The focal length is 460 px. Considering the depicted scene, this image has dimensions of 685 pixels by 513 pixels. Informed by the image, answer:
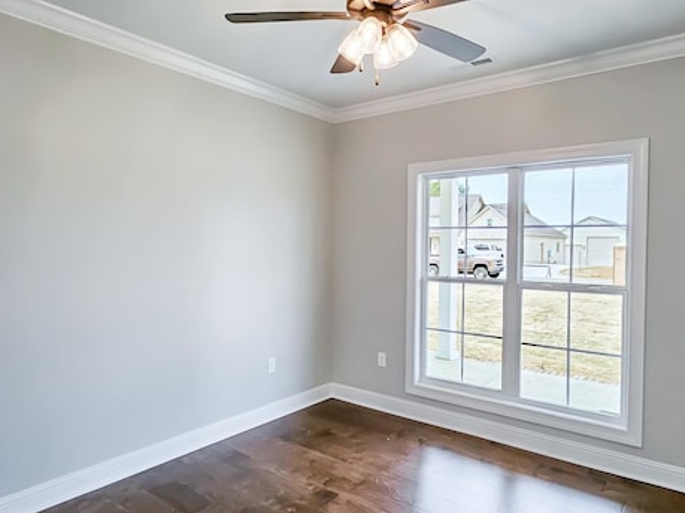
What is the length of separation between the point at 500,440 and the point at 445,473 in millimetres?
653

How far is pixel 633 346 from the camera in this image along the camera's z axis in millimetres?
2688

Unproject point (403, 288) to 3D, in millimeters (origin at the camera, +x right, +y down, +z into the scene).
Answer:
(512, 264, 3758)

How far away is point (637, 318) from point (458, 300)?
1.26m

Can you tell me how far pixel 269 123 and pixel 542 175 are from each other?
6.87 ft

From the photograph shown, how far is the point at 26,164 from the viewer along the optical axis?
2.44 metres

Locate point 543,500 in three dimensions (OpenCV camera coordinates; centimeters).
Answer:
(111, 134, 247)

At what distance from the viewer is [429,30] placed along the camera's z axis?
186 centimetres

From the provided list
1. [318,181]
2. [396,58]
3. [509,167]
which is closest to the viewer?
[396,58]

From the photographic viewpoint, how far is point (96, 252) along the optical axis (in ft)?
8.90

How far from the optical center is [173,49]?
116 inches

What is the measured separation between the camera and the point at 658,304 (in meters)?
2.61

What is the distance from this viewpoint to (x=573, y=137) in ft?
9.52

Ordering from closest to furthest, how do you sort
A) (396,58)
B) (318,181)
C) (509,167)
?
(396,58) → (509,167) → (318,181)

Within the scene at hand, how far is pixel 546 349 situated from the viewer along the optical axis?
3.10m

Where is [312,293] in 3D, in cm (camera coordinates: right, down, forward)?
(-26, 32, 408)

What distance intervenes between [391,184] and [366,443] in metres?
2.03

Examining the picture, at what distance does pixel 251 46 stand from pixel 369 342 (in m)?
2.47

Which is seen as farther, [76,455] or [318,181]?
[318,181]

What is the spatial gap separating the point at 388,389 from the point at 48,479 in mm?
2357

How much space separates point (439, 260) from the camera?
371 centimetres

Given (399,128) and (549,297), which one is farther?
(399,128)

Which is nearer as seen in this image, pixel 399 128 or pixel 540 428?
pixel 540 428
